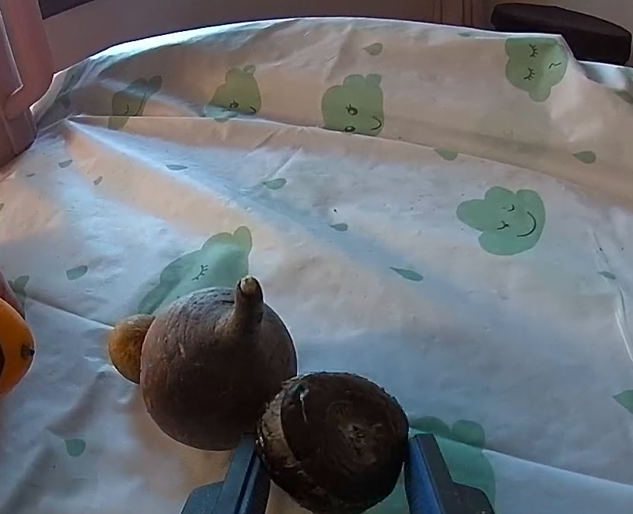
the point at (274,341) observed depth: 12.8 cm.
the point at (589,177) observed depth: 24.2 cm.
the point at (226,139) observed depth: 30.5 cm.
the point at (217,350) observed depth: 12.1 cm.
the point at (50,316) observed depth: 19.7 cm.
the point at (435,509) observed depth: 8.0 cm.
